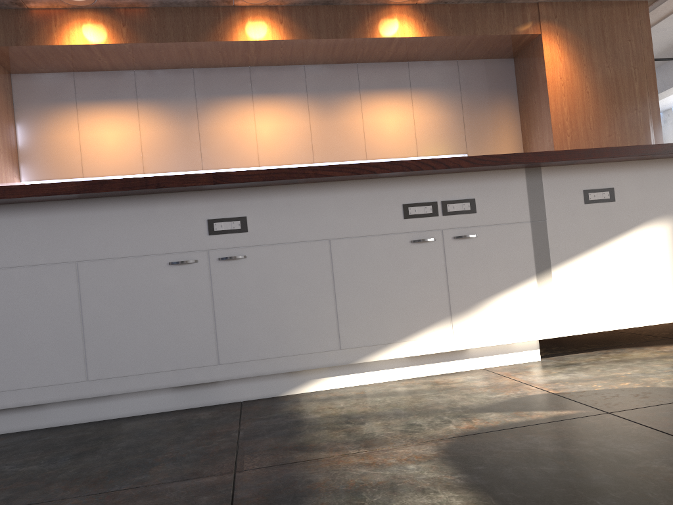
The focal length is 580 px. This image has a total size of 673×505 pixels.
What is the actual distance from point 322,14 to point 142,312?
3.29 metres

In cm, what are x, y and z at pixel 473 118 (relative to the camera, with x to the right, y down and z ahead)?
(106, -139, 552)

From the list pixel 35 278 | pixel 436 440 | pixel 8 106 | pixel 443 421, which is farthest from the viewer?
pixel 8 106

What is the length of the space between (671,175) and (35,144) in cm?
468

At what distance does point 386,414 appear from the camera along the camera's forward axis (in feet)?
6.59

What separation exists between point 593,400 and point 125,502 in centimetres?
144

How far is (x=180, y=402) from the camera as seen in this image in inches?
96.9

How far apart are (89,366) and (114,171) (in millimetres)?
3004

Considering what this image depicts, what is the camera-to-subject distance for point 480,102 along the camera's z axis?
5543 millimetres

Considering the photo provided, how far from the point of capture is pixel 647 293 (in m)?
2.82

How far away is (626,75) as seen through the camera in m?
5.21

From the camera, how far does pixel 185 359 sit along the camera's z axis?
2.42 meters

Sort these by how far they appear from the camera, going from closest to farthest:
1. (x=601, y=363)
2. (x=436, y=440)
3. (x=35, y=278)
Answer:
(x=436, y=440) → (x=35, y=278) → (x=601, y=363)

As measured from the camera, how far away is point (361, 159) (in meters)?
5.31

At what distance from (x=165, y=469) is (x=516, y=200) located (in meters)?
1.88

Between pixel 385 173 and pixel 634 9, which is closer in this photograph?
pixel 385 173

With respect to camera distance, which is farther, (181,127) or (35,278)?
(181,127)

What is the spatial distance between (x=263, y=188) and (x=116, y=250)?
0.66m

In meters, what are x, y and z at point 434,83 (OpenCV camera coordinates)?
(0.69, -1.70, 5.47)

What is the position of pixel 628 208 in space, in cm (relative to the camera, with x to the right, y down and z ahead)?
(129, -28, 282)

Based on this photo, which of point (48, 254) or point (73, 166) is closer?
point (48, 254)

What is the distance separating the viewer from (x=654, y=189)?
9.34 ft

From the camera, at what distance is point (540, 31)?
5088 millimetres
